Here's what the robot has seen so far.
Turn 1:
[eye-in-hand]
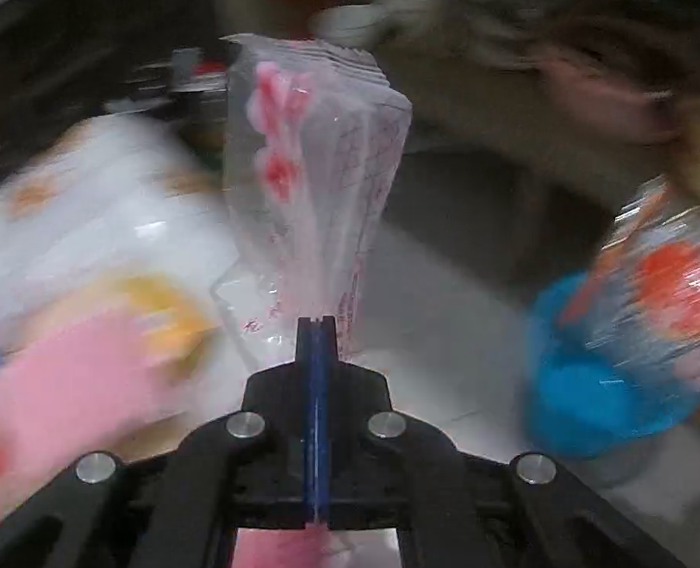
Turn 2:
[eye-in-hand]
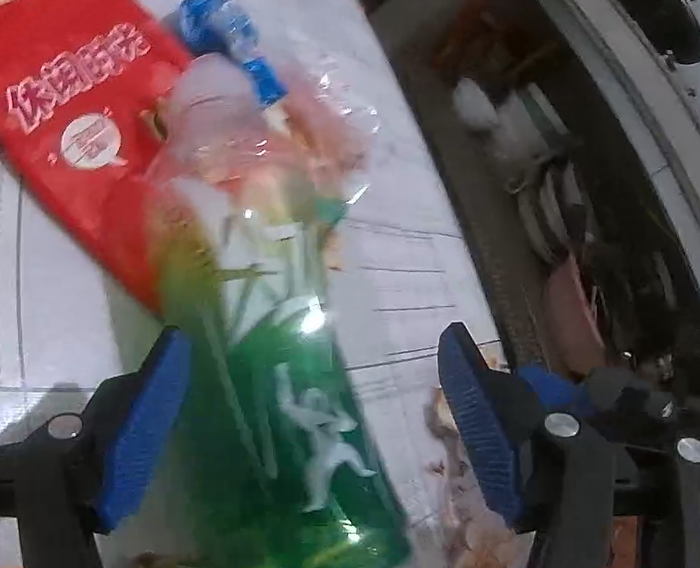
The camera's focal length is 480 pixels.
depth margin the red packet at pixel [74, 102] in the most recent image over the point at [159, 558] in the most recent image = 3 cm
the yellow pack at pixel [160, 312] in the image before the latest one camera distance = 31 cm
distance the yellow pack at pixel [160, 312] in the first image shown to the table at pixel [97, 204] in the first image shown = 24 cm
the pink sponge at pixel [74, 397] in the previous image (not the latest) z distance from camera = 24 cm
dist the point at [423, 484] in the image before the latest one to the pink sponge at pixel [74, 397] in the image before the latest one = 24 cm
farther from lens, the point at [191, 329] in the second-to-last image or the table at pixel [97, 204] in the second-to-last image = The table at pixel [97, 204] in the second-to-last image
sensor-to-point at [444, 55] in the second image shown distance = 98 cm
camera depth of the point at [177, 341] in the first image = 30 cm
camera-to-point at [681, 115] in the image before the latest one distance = 46 cm
